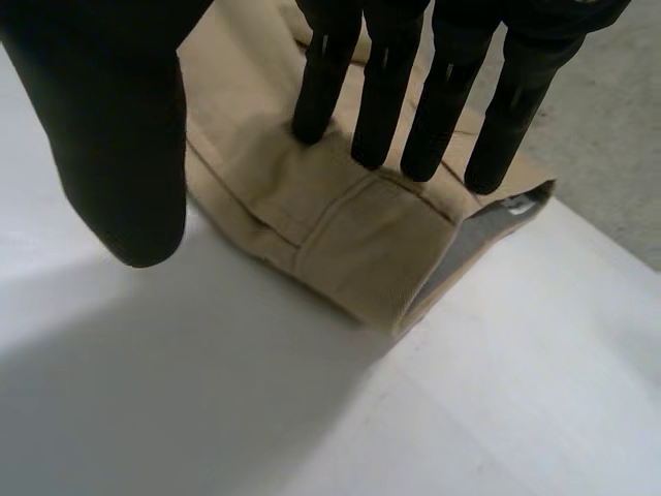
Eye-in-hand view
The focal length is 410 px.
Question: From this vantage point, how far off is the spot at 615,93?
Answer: 0.52 m.

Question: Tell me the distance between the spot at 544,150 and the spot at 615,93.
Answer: 0.10 m.

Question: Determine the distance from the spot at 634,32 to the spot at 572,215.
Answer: 0.23 m.

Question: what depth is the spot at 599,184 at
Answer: 0.56 m.

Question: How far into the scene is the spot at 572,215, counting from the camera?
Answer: 0.57 m.

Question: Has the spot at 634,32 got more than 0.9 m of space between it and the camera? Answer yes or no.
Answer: No.

